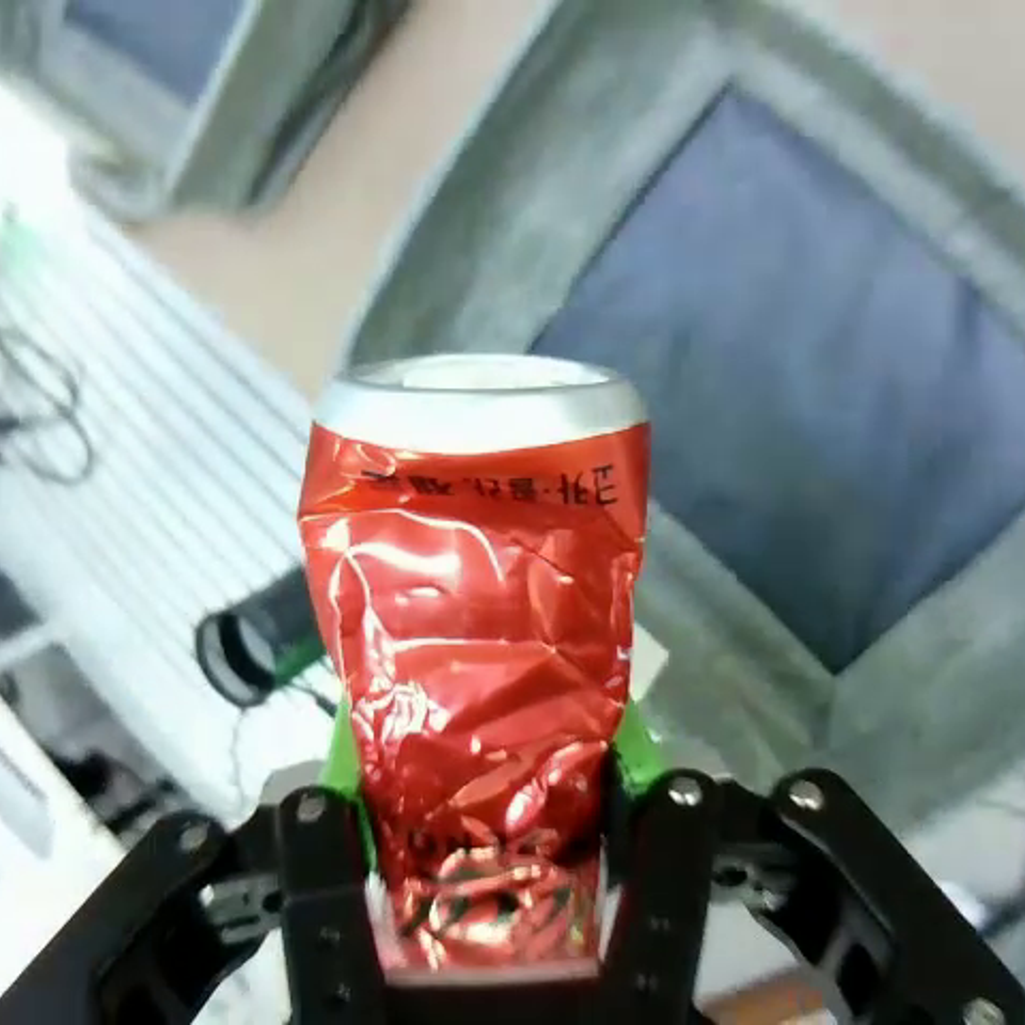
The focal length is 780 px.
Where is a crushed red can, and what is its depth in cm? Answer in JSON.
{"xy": [470, 517], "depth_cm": 10.6}
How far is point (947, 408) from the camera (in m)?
0.271
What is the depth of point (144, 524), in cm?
69.4
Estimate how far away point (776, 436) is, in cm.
30.7
